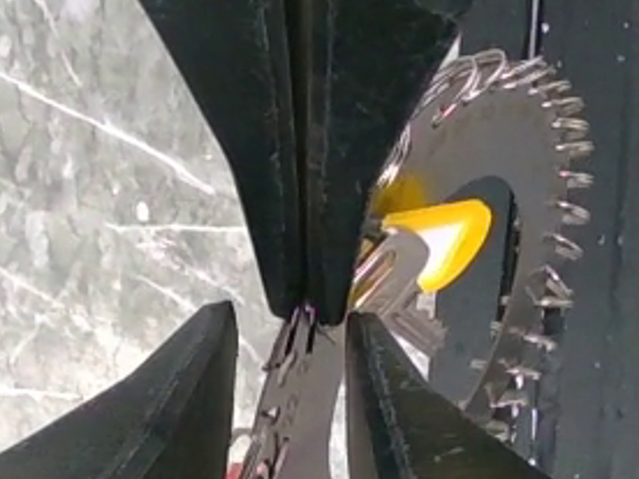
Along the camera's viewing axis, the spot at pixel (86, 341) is 40.1 cm out.
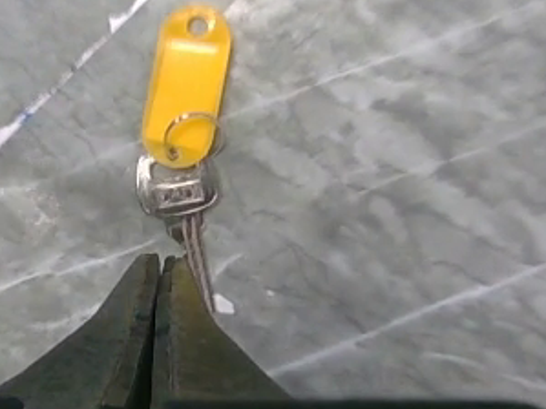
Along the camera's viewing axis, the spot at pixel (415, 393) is 23.0 cm out.
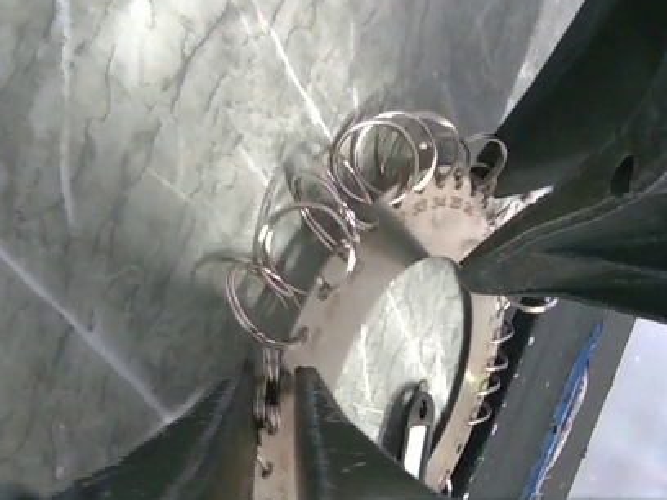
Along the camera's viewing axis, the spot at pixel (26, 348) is 11.7 cm out.
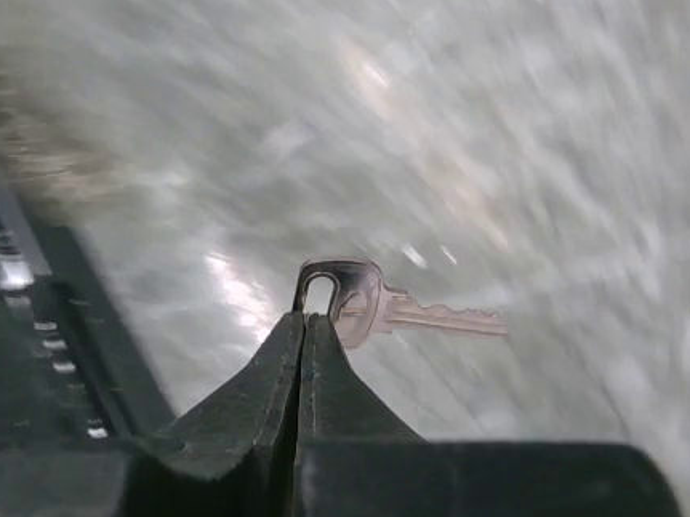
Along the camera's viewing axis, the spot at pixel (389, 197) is 29.3 cm out.
